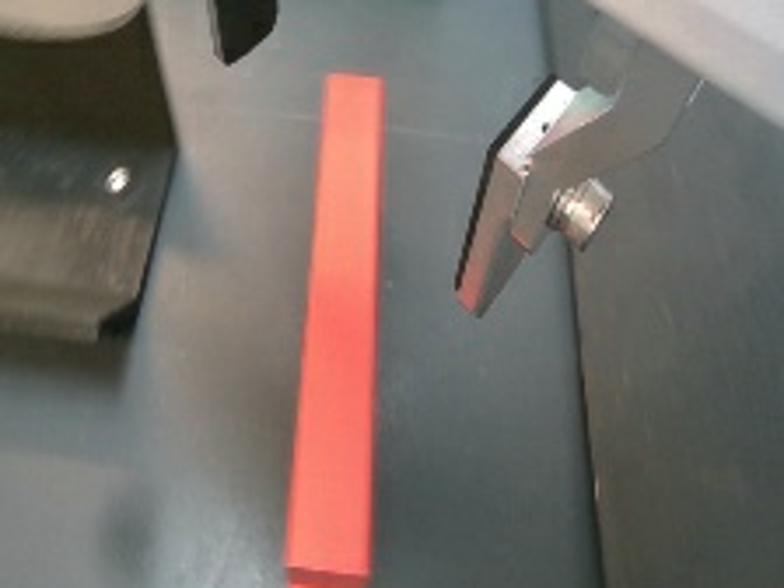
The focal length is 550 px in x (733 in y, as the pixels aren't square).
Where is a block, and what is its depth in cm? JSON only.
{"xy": [330, 495], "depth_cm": 16.3}
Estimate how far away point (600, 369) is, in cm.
23.5
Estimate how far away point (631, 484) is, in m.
0.210
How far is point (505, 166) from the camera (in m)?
0.111
